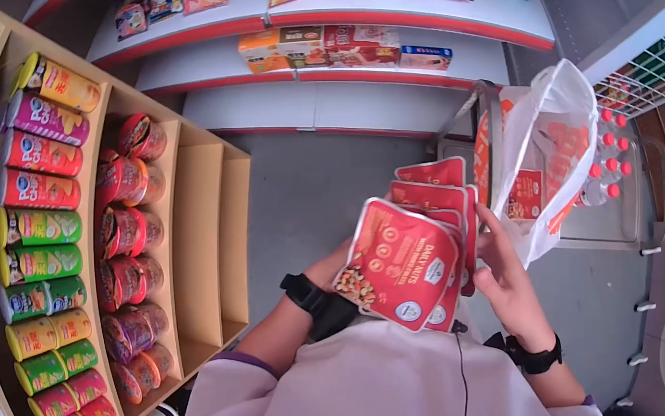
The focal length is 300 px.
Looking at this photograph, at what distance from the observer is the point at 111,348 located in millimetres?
555

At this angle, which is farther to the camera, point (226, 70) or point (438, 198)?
point (226, 70)

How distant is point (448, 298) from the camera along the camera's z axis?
0.972 ft

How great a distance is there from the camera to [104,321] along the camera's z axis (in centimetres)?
56.1

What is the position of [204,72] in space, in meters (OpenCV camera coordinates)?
(-0.440, -0.463, 0.865)

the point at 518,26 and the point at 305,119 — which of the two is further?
the point at 305,119

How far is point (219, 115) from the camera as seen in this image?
51.97 inches

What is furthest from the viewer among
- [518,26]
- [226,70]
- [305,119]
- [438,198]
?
[305,119]

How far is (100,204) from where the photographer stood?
55.9 cm

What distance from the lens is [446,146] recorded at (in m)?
1.10

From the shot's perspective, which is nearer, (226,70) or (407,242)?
(407,242)

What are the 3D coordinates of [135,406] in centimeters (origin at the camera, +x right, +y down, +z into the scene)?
(-55.4, 55.4, 54.1)

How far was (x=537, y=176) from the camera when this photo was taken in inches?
23.93

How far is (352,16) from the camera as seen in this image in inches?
26.47

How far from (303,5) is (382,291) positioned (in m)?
0.61

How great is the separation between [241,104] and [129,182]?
793mm

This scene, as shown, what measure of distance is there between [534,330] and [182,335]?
1.15m

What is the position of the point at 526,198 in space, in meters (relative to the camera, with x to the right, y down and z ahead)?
(0.487, -0.024, 0.623)

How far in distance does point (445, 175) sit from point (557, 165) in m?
0.53

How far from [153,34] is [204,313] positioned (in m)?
0.97

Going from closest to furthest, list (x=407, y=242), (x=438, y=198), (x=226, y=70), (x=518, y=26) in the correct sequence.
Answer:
(x=407, y=242) → (x=438, y=198) → (x=518, y=26) → (x=226, y=70)

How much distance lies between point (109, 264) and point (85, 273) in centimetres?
10.9

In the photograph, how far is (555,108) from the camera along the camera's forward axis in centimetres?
46.3
